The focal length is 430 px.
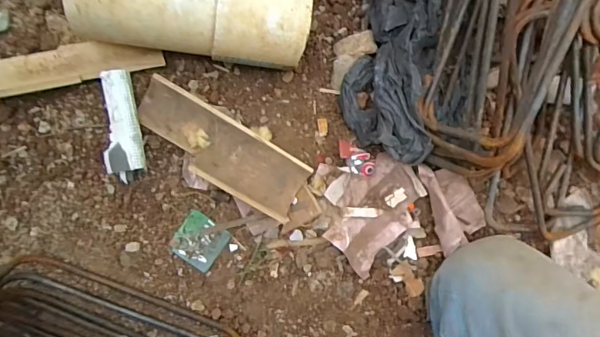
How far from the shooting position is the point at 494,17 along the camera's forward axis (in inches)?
15.06

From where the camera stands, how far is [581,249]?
48.6 centimetres

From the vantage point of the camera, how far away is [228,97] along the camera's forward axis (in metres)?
0.47

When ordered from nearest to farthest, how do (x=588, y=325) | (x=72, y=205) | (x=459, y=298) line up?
(x=588, y=325) → (x=459, y=298) → (x=72, y=205)

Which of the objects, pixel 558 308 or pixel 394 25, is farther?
pixel 394 25

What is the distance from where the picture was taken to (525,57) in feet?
1.40

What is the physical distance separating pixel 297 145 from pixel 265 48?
0.415 feet

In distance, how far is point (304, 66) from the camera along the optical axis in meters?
0.48

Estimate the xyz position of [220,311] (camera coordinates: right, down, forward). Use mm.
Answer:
(-88, 157, 474)

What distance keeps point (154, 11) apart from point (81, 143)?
0.543ft

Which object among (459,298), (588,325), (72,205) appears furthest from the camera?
(72,205)

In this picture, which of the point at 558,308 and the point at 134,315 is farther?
the point at 134,315

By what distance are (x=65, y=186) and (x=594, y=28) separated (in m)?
0.55

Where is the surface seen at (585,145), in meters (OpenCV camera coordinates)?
(0.299, -0.024, 0.452)

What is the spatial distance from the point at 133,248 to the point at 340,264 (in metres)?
0.22

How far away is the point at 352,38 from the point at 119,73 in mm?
247

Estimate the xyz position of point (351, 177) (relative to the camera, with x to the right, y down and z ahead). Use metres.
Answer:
(0.056, 0.010, 0.470)

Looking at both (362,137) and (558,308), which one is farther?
(362,137)

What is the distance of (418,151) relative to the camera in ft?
1.41

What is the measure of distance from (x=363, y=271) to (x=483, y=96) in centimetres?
21.8

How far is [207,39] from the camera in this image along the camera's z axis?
1.288ft

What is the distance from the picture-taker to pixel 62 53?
0.42m

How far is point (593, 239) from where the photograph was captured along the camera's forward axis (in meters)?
0.49
